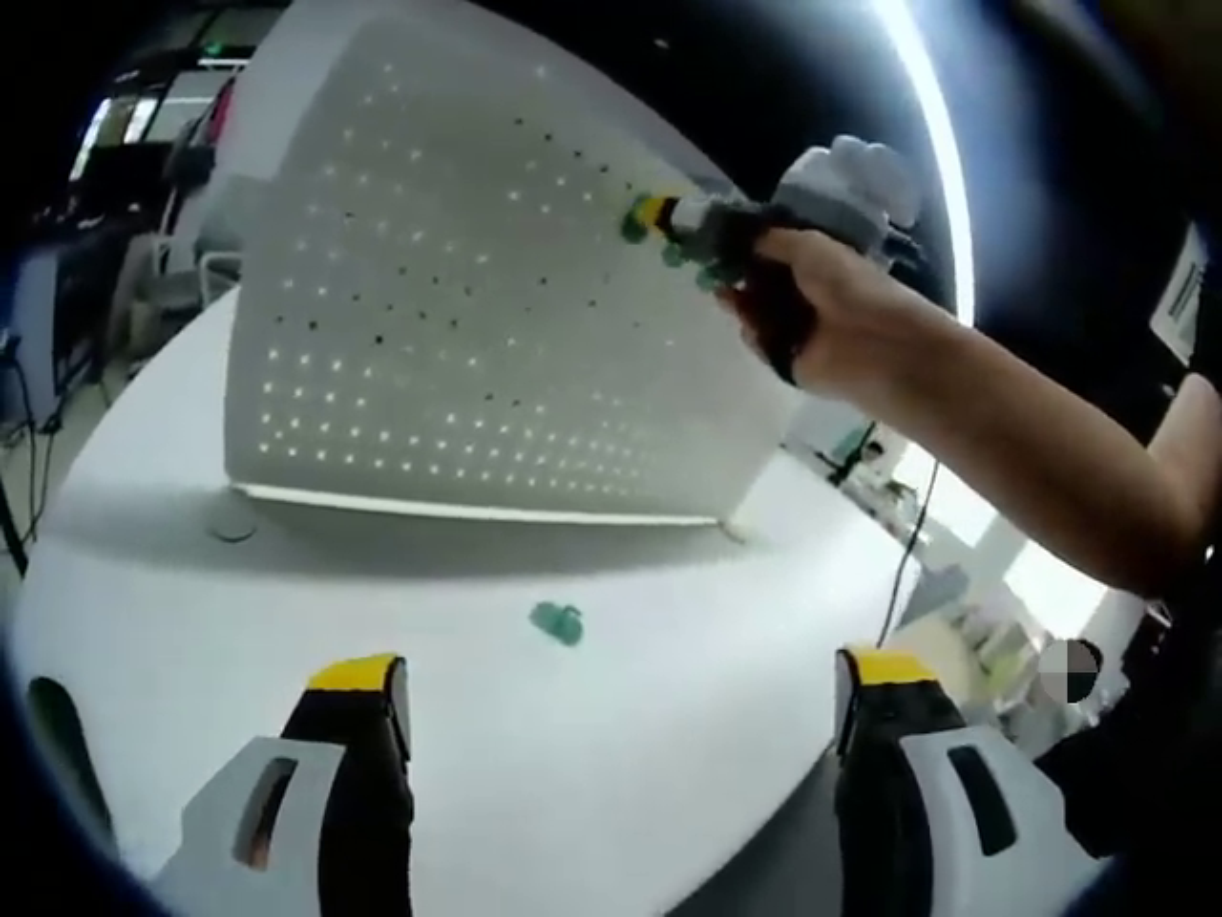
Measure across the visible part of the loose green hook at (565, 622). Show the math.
True size ≈ 4.6 cm
Edges: (535, 605), (583, 633)
Size in pixels = √((583 - 535)² + (633 - 605)²) = 56 px
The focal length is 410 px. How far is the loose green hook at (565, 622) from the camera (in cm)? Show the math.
Depth = focal length × true size / size in pixels = 410 × 4.6 / 56 = 33.7 cm
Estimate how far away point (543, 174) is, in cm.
23.0
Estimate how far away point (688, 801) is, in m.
0.213
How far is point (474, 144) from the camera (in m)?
0.192
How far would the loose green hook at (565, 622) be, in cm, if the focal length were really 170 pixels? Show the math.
Depth = focal length × true size / size in pixels = 170 × 4.6 / 56 = 14.0 cm
